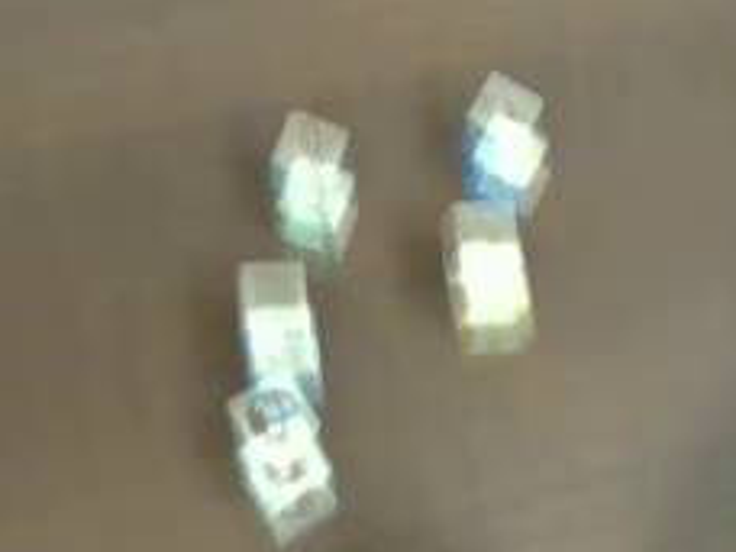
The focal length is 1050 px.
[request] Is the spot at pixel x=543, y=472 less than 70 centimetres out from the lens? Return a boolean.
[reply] True
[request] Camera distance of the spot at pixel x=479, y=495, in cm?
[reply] 48.0 centimetres, roughly.
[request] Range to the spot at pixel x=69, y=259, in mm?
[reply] Around 492 millimetres.
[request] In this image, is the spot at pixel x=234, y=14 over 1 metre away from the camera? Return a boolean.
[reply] False
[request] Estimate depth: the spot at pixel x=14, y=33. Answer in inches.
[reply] Roughly 20.8 inches from the viewpoint.
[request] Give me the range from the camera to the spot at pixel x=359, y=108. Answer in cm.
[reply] 54.0 centimetres.
